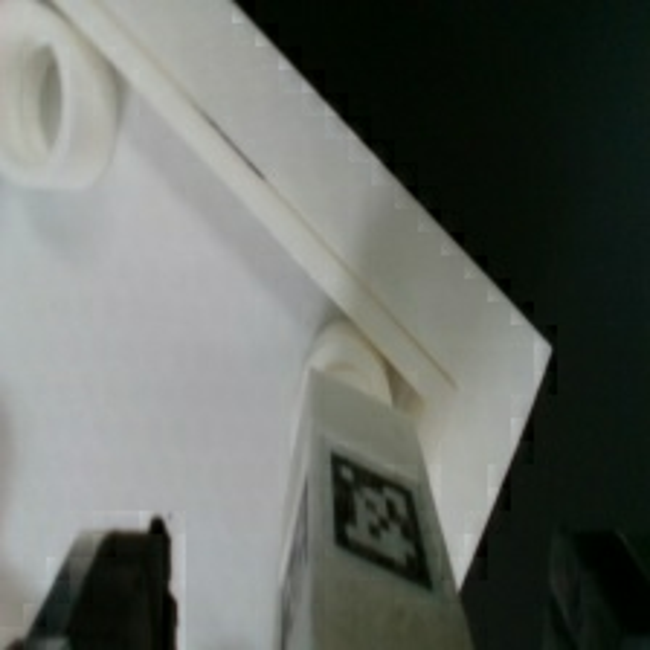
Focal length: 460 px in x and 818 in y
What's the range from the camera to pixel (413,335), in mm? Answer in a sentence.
The distance from the camera to pixel (413,335) is 138 mm.
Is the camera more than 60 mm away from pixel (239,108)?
Yes
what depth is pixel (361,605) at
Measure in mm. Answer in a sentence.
Along the camera's viewing axis, pixel (361,605) is 79 mm out.
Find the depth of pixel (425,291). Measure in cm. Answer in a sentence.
The z-distance from the camera to pixel (425,291) is 13.7 cm.
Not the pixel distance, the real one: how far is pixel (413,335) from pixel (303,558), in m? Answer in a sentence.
A straight line from pixel (413,335) to pixel (303,558) would be 0.062 m long.
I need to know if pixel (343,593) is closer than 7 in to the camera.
Yes
